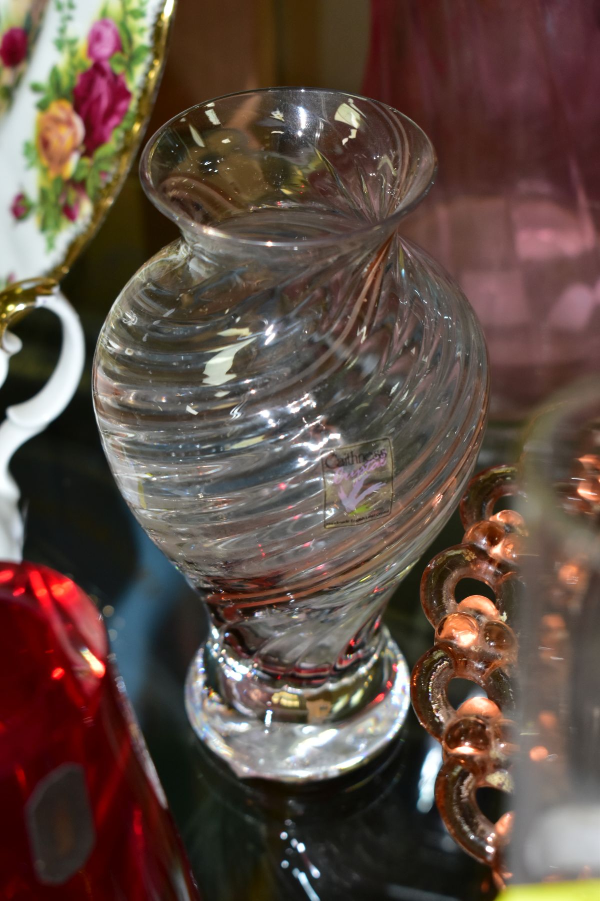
The paper label on glass at (358,483) sits 31.0 centimetres from the camera.
The circular glass foot sits 35.9 centimetres from the camera.
The point at (282,130) sits 35.0 centimetres from the camera.
The flared glass rim at (288,243) sits 29.2 centimetres from the camera.
The clear glass swirl vase at (293,413) sits 30.7 centimetres from the camera.
The point at (275,519) sits 31.2 centimetres from the camera.
